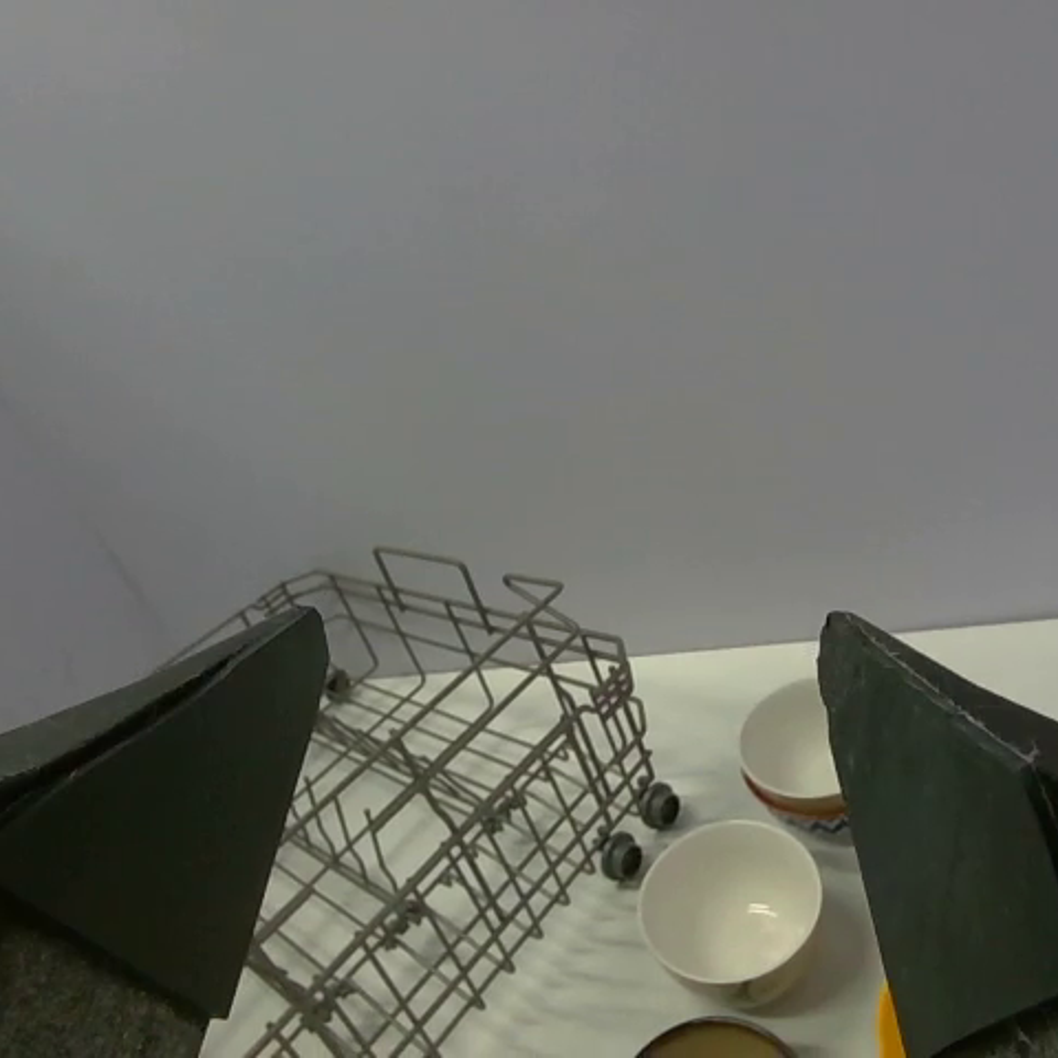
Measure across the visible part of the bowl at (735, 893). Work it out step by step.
True size ≈ 11.2 cm
Opposite edges: (644, 879), (811, 935)
Size in the image = √((811 − 644)² + (935 − 879)²) = 176 px
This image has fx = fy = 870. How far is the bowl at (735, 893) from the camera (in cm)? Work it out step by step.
Distance = focal length × true size ÷ size in the image = 870 × 11.2 ÷ 176 = 55.4 cm
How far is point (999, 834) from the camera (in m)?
0.081
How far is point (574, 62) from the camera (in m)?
0.602
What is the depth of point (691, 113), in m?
0.601
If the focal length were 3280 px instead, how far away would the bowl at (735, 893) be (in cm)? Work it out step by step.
Distance = focal length × true size ÷ size in the image = 3280 × 11.2 ÷ 176 = 208.7 cm
